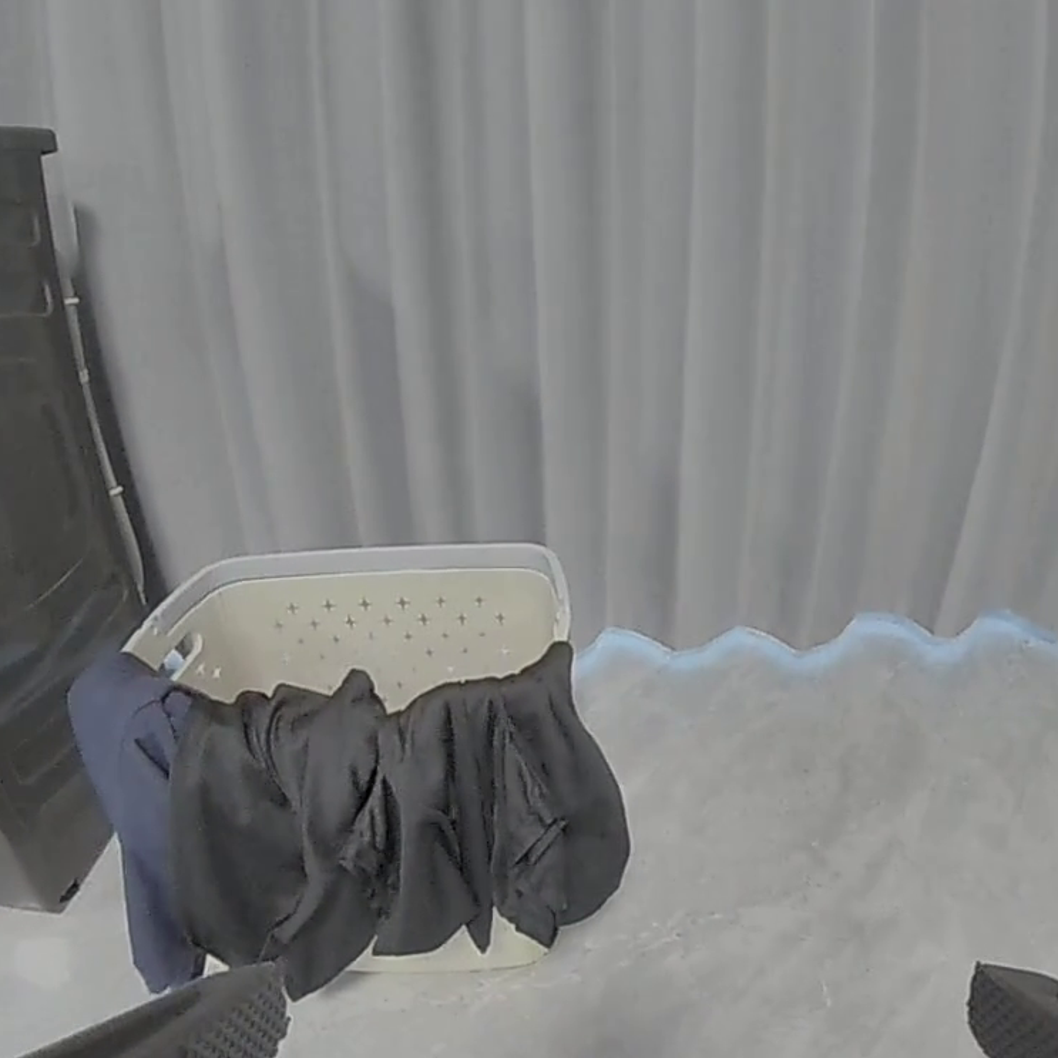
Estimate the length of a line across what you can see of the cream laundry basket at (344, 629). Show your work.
Real size ≈ 42.4 cm
Opposite edges: (131, 639), (569, 620)
Size in pixels = √((569 - 131)² + (639 - 620)²) = 438 px
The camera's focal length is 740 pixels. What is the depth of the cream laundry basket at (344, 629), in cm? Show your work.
Depth = focal length · real size / size in pixels = 740 · 42.4 / 438 = 71.6 cm
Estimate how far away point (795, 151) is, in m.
0.830
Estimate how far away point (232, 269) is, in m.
0.864
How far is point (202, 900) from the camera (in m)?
0.495
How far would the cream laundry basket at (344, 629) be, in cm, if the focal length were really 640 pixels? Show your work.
Depth = focal length · real size / size in pixels = 640 · 42.4 / 438 = 62.0 cm
